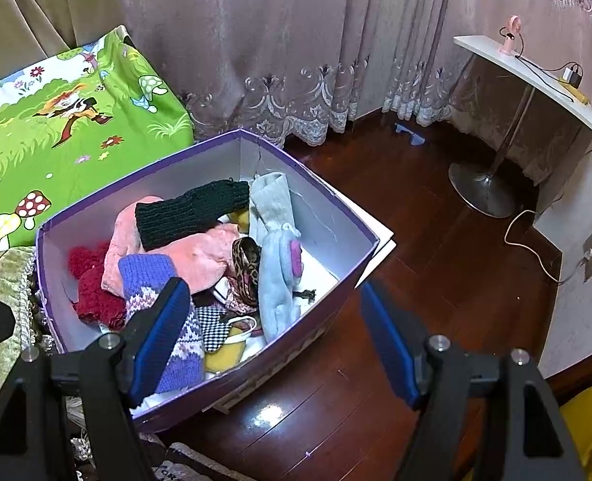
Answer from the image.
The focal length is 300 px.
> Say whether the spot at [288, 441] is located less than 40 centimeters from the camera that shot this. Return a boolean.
False
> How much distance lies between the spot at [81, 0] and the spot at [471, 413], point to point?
160.4 centimeters.
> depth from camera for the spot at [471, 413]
71.8 centimeters.
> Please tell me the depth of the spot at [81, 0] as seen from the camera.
40.6 centimeters.
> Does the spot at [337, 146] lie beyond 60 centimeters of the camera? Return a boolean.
True
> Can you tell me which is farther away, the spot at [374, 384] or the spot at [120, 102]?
The spot at [374, 384].
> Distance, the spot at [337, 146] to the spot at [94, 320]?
133.9 centimeters.
